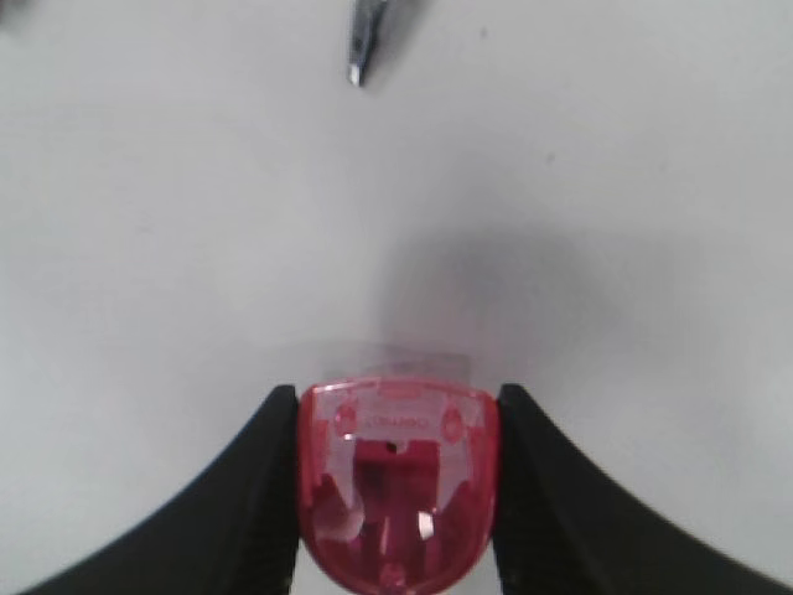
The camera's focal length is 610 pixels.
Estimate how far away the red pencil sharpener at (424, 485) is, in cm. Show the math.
Real span ≈ 3.3 cm
Edge pixels: (299, 485), (496, 485)
Span in the image = 496 - 299 = 197 px
Depth = focal length · real span / span in the image = 610 · 3.3 / 197 = 10.2 cm
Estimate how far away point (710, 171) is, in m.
0.12
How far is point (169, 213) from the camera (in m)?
0.13
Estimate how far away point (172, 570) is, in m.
0.06
